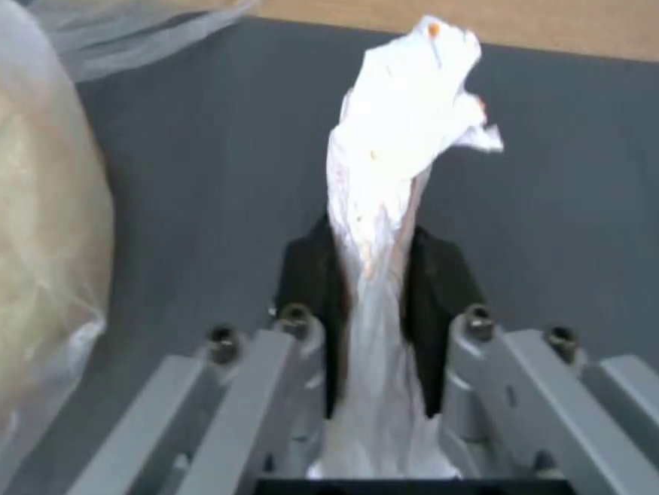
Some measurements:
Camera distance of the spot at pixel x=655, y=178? ~151 millimetres
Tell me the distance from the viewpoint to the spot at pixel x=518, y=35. ~167 millimetres
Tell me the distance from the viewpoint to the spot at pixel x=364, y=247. ~102 millimetres
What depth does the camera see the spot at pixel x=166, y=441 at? ~61 millimetres
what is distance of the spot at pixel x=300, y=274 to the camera ~96 millimetres
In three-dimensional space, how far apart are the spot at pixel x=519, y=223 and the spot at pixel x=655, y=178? ~71 millimetres
